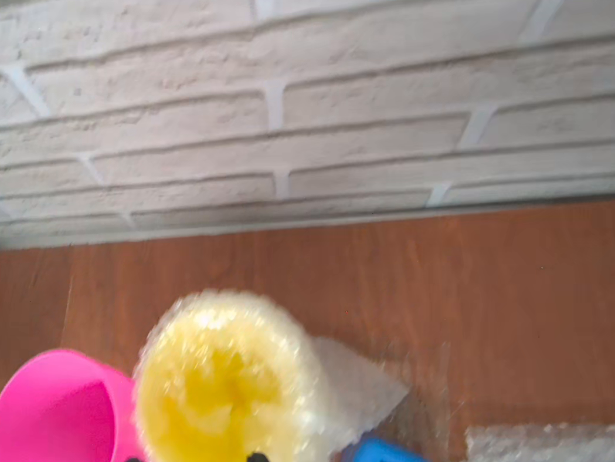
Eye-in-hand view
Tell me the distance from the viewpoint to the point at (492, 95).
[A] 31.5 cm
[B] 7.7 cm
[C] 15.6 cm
A
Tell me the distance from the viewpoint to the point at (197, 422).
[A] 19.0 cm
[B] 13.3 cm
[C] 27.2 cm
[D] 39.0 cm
A
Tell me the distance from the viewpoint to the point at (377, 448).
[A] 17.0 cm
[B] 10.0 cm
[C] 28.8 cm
C
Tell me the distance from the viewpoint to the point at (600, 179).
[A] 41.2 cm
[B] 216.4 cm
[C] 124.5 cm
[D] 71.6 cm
A
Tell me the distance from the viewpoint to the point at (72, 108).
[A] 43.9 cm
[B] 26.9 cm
B
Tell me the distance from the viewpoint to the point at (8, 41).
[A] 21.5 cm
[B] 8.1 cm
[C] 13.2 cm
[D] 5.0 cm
A
